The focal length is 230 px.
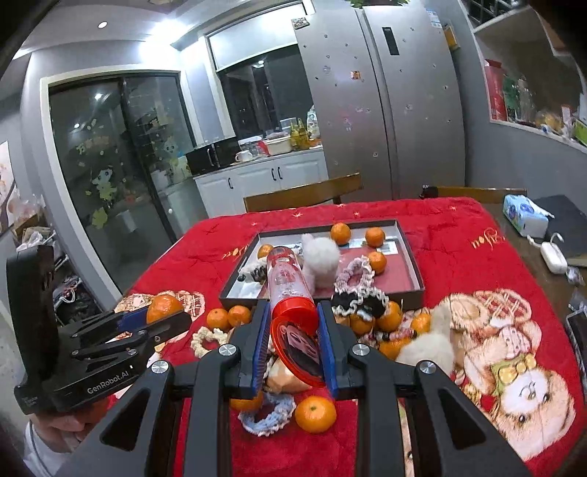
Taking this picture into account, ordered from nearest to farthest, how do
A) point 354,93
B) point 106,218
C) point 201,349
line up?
point 201,349, point 354,93, point 106,218

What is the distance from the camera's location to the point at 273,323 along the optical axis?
3.89 inches

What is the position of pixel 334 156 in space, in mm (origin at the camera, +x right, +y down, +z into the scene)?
(248, -555, 1267)

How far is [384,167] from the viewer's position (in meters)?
1.207

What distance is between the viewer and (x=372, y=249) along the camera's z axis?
0.419 m

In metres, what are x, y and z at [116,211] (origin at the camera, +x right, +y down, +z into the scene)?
(-1.379, -0.298, 1.360)

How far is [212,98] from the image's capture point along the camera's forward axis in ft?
6.246

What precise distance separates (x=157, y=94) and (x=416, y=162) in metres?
2.378

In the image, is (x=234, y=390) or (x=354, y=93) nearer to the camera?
(x=234, y=390)

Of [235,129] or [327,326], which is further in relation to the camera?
[235,129]

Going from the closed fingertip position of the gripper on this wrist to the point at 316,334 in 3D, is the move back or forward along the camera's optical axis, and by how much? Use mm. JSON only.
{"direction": "back", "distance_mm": 21}

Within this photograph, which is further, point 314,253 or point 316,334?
point 314,253

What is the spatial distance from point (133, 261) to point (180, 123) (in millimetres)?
1530

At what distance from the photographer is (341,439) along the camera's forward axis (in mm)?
165

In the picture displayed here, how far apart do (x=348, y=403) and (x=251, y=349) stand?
0.196 meters

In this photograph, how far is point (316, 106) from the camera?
1117 millimetres

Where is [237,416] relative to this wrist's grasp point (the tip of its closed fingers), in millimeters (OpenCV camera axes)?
(-66, 160, 78)

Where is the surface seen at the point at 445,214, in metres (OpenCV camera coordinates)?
(0.382, -0.086, 0.470)

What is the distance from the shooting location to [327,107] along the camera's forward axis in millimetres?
1103

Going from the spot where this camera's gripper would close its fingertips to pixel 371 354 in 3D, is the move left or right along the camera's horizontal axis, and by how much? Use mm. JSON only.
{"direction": "right", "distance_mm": 27}

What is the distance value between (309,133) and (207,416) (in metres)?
1.967

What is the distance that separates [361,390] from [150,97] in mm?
2512

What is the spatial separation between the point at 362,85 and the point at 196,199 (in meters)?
1.987

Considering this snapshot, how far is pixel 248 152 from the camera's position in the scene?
1912mm

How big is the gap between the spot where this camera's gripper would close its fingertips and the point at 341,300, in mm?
147

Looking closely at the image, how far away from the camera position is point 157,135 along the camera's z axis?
5.535 feet

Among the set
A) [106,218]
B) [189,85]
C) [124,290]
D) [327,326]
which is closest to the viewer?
[327,326]
